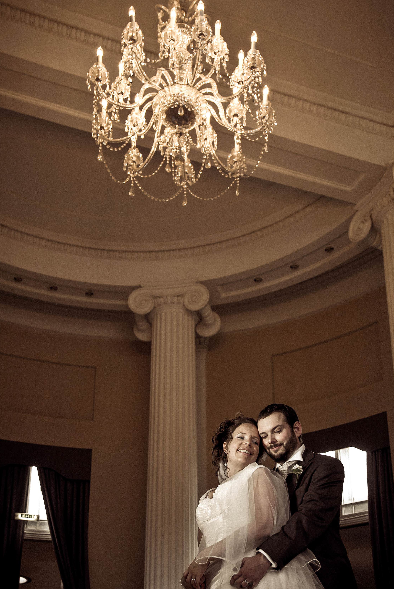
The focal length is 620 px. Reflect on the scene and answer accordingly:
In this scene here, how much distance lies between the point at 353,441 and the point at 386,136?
3800 millimetres

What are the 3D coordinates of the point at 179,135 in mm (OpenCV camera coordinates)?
(-153, -1359, 5295)

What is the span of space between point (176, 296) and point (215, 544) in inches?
225

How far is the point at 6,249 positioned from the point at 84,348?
6.87 ft

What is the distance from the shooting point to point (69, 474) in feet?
28.7

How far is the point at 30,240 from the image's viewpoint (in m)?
8.72

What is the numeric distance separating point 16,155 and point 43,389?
3.54m

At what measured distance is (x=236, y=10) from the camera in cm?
559

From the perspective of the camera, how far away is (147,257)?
9.15 metres

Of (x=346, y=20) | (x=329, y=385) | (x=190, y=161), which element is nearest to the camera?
(x=346, y=20)

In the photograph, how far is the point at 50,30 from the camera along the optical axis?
18.5ft

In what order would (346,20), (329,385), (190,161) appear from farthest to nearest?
(329,385), (190,161), (346,20)

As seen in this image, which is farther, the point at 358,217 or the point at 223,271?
the point at 223,271

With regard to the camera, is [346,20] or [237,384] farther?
[237,384]

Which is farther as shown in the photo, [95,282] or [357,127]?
[95,282]

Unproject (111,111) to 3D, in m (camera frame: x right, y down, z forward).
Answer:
(-0.76, -1.62, 5.48)

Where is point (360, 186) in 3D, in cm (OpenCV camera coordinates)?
(181, -119, 683)

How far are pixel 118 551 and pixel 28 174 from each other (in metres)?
5.20

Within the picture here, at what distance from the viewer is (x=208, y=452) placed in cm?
896

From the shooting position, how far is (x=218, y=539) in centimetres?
323

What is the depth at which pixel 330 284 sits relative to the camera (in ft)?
29.6

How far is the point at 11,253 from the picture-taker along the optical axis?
334 inches

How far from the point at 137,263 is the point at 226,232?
1.39 metres
